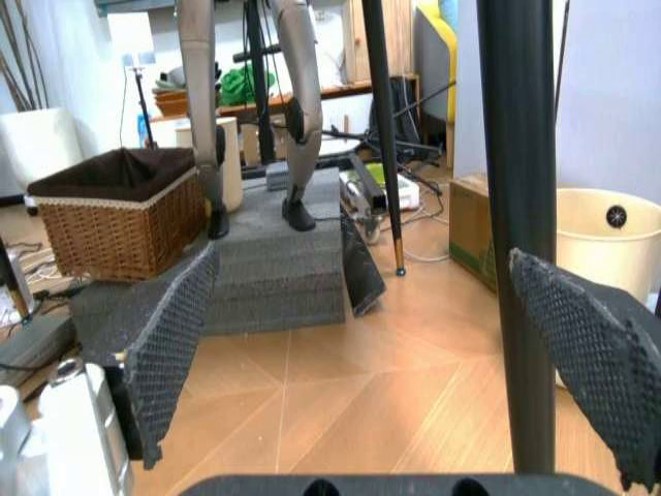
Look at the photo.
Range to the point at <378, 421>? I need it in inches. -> Estimated at 25.3 inches.
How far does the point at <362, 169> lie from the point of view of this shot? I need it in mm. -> I'd estimate 1475 millimeters.
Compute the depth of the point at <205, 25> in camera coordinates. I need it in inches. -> About 34.4 inches from the camera.
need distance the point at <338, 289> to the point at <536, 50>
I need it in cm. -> ~67.1 centimeters
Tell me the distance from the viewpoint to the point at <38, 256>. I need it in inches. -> I'd say 62.6 inches.
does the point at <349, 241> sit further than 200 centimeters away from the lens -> nope
